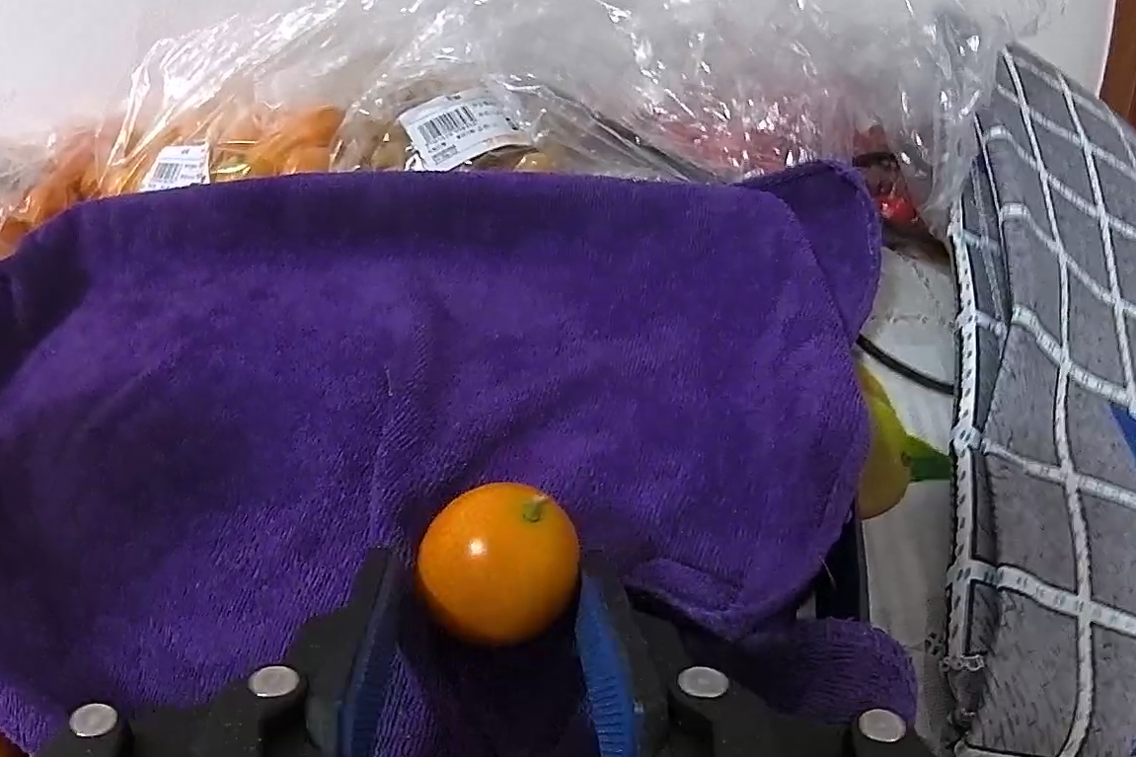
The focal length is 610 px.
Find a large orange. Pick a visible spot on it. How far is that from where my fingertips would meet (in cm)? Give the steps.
Where the fingertips would meet: pixel (492, 579), depth ~ 12.9 cm
Large orange: pixel (500, 553), depth ~ 10.5 cm
Forward = object depth - fingertip depth = 10.5 - 12.9 = -2.4 cm
Right of the fingertips ~ 0.1 cm
Down from the fingertips ~ -1.2 cm
Straight-line distance = sqrt(forward**2 + right**2 + down**2) = sqrt((-2.4)**2 + 0.1**2 + (-1.2)**2) = 2.7 cm
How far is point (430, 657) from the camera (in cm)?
11.8
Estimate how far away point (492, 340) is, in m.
0.190
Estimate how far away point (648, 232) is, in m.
0.187
